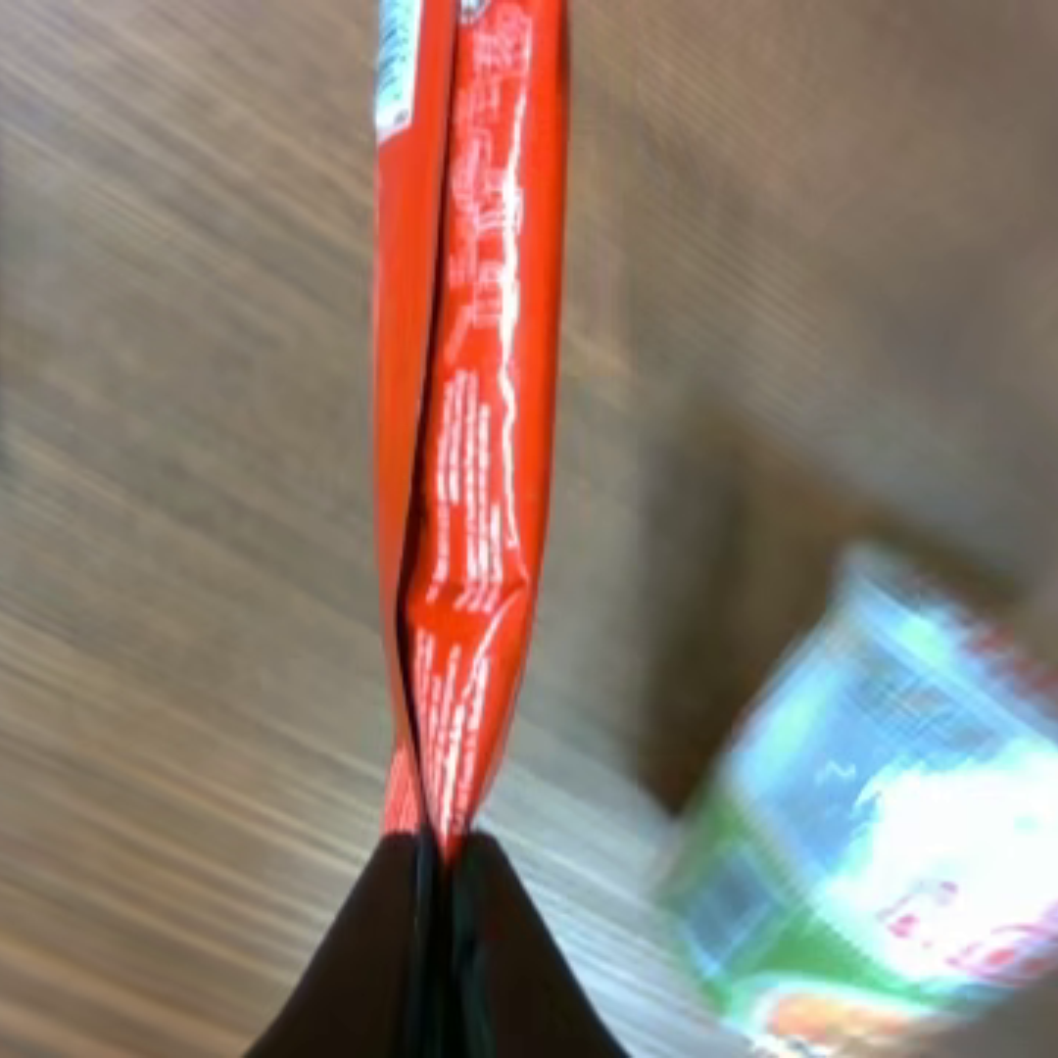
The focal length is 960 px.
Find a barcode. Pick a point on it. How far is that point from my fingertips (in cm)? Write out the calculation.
Where the fingertips would meet: pixel (438, 876), depth ~ 9.5 cm
Barcode: pixel (733, 906), depth ~ 22.0 cm
Forward = object depth - fingertip depth = 22.0 - 9.5 = 12.5 cm
Right of the fingertips ~ 6.8 cm
Down from the fingertips ~ 5.3 cm
Total distance = sqrt(forward**2 + right**2 + down**2) = sqrt(12.5**2 + 6.8**2 + 5.3**2) = 15.2 cm
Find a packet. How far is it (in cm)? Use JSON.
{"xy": [924, 847], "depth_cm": 19.3}
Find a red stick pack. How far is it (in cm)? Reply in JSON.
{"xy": [471, 60], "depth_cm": 8.6}
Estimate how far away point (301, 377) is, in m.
0.23
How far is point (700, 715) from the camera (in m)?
0.27
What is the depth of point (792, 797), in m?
0.21
